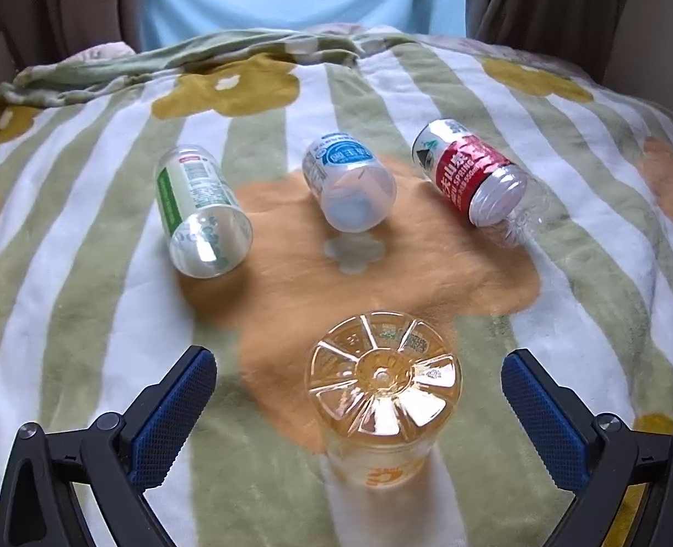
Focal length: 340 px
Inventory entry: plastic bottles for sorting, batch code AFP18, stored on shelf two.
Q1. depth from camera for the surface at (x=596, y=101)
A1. 48.7 cm

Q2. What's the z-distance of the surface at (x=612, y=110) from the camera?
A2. 45.9 cm

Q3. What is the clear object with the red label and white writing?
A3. It is a clear plastic bottle lying on its side.

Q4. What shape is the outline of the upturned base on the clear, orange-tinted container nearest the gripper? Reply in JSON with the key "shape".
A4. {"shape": "round"}

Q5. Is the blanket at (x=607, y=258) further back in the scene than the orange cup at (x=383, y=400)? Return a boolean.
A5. true

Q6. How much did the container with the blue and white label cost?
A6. Can't tell from the photo.

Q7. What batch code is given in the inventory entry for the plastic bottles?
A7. The batch code given is AFP18.

